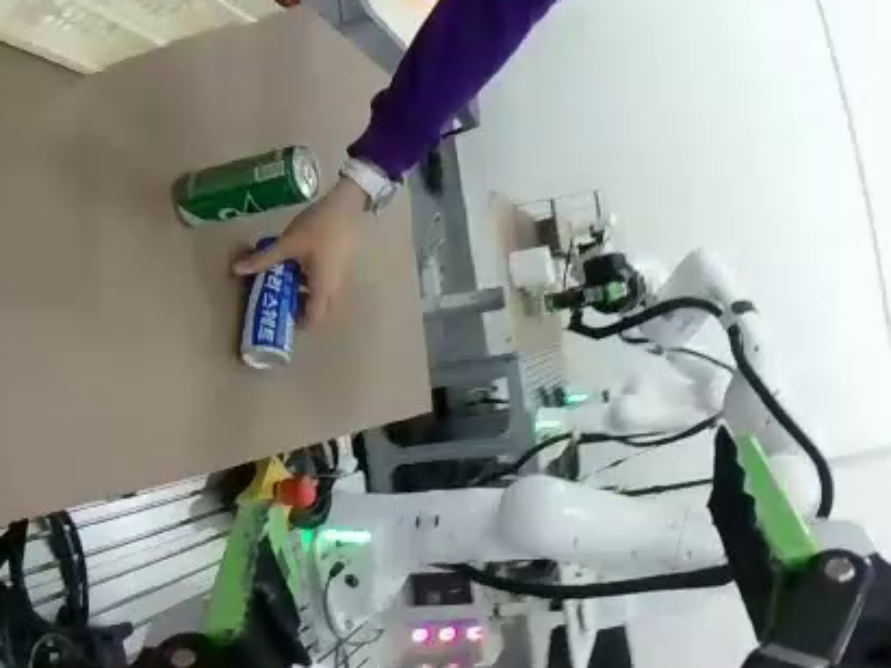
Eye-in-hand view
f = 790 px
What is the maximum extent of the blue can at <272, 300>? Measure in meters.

About 0.106m

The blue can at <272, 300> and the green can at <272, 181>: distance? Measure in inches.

About 6.3in

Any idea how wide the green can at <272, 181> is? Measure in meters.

About 0.047m

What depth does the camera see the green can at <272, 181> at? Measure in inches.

About 26.5in

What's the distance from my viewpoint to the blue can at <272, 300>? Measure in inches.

About 31.0in

